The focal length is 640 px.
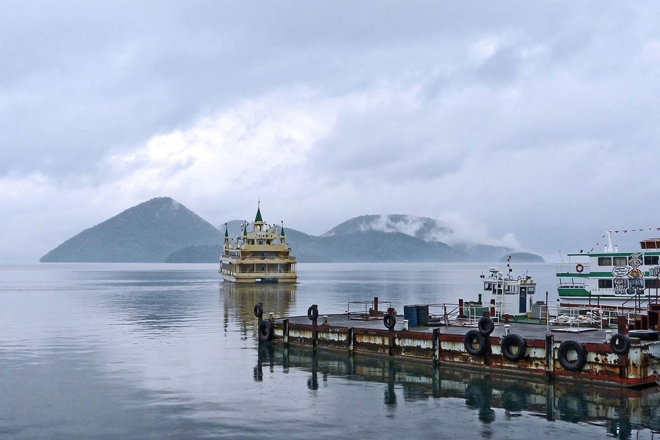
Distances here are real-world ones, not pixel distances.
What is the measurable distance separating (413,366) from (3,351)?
28.7 metres

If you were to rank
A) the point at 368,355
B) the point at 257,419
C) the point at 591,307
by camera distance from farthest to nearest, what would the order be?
the point at 591,307
the point at 368,355
the point at 257,419

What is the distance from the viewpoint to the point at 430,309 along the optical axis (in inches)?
3086

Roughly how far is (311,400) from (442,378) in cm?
781

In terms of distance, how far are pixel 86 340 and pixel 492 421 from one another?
35.7 metres

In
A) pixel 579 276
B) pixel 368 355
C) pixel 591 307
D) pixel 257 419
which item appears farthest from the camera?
pixel 579 276

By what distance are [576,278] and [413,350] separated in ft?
106

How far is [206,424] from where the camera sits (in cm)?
2508

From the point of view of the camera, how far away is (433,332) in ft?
120

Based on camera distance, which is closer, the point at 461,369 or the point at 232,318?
the point at 461,369

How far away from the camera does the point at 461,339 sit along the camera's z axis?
35875mm

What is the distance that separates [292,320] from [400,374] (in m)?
16.8

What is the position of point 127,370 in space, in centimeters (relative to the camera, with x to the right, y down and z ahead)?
(-1178, 873, 3697)

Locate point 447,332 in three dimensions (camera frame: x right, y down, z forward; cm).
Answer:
(726, 695, 3947)

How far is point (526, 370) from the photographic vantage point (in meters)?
32.8

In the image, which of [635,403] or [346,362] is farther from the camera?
[346,362]

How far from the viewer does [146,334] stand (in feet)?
178

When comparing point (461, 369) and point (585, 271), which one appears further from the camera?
point (585, 271)

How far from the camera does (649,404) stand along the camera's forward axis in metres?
27.8

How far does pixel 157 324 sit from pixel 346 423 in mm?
39902

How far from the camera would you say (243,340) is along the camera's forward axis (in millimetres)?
49688

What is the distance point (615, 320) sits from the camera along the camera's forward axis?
44.3m

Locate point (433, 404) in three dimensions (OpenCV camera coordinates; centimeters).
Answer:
(461, 825, 2844)
